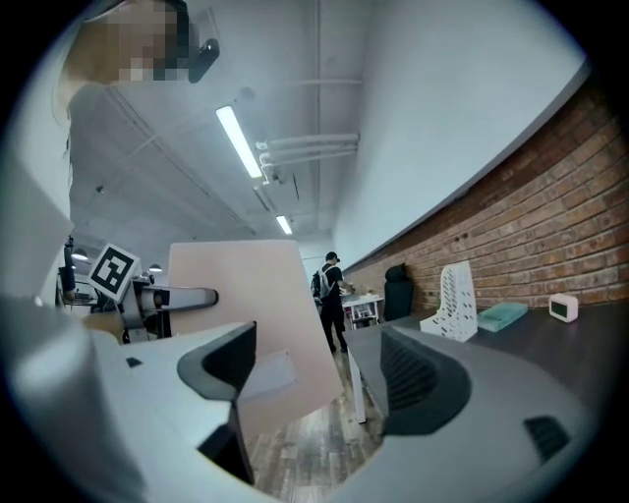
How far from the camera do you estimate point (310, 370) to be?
0.702 feet

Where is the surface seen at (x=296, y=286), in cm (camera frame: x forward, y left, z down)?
(27.5, 3.9, 6.7)

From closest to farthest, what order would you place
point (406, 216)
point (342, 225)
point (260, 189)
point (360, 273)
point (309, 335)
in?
point (309, 335) → point (406, 216) → point (260, 189) → point (360, 273) → point (342, 225)

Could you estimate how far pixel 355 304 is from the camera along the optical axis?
2010mm

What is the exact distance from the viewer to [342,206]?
3193 millimetres

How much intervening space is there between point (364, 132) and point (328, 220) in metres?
3.403

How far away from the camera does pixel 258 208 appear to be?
12.930 ft

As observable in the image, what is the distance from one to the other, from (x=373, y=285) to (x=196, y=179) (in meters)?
3.972

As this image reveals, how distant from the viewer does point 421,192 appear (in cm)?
86.2

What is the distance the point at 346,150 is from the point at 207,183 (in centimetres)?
282.4

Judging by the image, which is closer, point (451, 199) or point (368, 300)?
point (451, 199)

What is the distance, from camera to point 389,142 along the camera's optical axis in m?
1.065

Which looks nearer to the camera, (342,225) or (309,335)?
(309,335)

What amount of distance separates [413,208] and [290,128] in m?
2.140

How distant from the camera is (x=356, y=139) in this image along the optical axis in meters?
1.645

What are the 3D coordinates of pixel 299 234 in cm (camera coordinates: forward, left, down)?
(554.4, 67.6, -63.6)

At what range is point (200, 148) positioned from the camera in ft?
5.827

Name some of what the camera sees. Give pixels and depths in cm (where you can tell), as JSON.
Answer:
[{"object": "file holder", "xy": [453, 301]}, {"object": "folder", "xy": [263, 325], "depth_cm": 21.3}]
